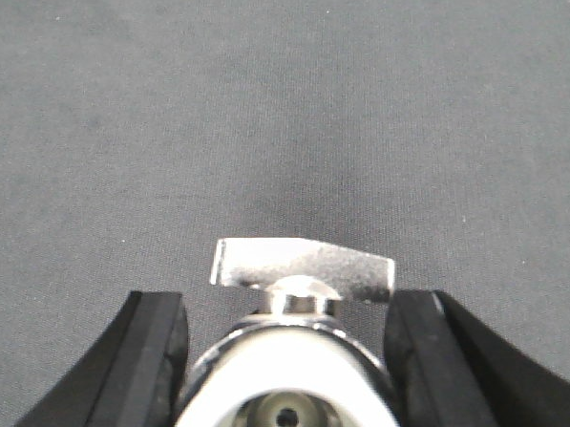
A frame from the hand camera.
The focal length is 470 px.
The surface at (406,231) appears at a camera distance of 365 mm.
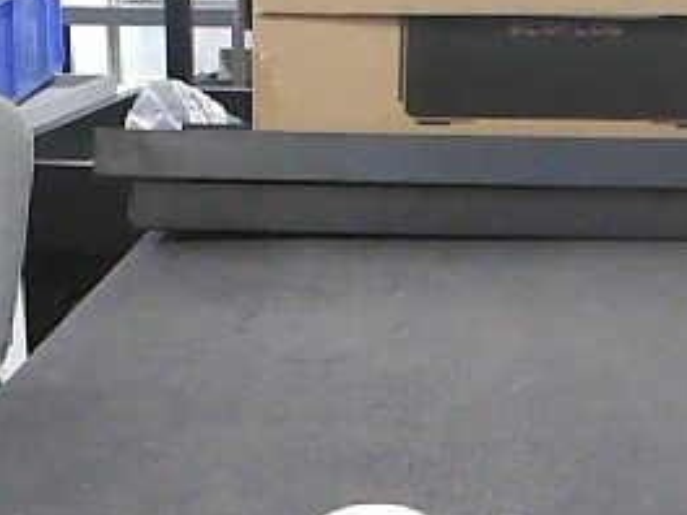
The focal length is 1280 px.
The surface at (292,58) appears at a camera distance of 949 mm.
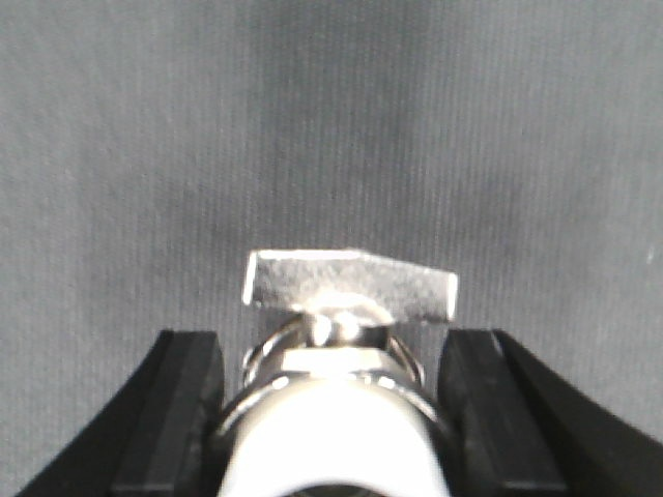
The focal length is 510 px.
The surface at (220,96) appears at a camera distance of 168 mm.
